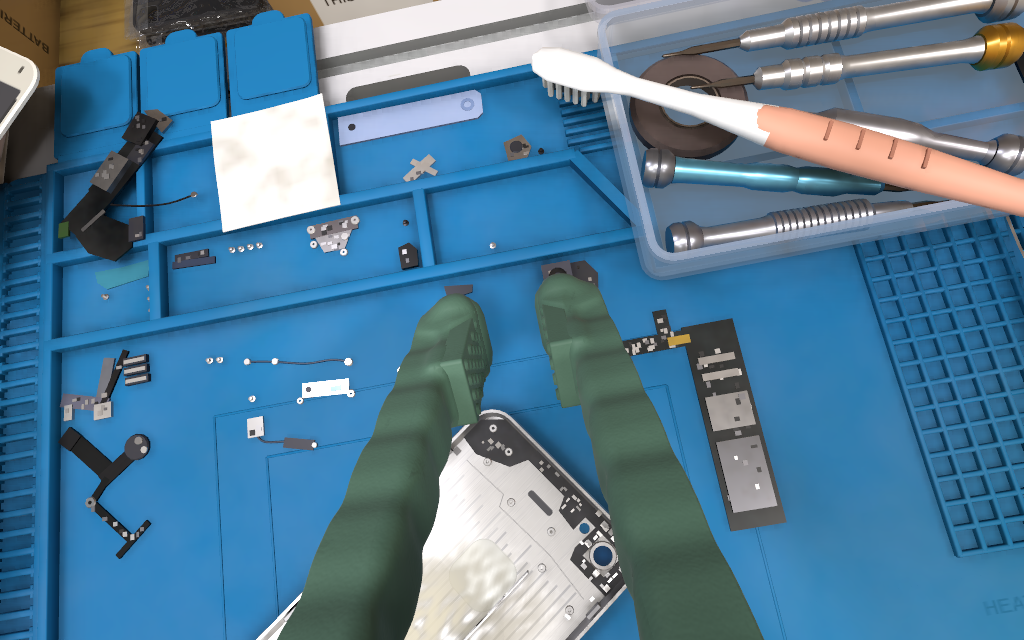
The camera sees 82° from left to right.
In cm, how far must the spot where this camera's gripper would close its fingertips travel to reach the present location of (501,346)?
5.2

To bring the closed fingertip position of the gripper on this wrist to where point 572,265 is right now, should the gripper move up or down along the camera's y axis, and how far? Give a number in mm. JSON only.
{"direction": "up", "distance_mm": 23}

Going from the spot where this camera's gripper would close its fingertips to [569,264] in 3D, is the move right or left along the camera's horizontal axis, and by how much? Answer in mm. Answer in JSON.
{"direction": "right", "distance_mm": 22}

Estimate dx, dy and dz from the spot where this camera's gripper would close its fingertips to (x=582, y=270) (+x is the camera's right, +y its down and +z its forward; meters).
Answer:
(0.027, -0.021, 0.054)

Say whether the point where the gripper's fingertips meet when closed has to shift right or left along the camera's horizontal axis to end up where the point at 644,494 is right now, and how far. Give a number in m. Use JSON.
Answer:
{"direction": "right", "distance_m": 0.019}

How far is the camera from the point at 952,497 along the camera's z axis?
0.652 feet

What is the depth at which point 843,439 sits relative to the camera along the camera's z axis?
0.21 m

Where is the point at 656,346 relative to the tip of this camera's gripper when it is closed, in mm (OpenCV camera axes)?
(53, 8, 45)

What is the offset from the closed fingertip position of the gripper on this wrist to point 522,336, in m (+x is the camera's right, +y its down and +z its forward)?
(0.004, 0.004, 0.051)

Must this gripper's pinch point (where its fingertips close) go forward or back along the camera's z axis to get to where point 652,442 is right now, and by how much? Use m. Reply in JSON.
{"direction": "back", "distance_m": 0.077}

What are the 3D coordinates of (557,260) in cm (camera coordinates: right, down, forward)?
(1.8, -2.3, 23.0)

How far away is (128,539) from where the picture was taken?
0.22 metres

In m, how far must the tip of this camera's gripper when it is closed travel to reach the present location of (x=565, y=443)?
0.06

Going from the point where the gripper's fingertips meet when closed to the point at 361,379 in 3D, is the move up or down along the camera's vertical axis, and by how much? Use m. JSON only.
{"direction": "down", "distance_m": 0.021}

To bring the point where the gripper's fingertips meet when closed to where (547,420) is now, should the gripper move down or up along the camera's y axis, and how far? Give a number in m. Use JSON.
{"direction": "down", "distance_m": 0.035}

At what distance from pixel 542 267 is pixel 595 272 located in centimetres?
2.1

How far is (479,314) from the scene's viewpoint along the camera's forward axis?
16.7 cm

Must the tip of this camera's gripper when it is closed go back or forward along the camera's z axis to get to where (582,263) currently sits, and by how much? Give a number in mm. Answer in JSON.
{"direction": "forward", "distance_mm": 54}
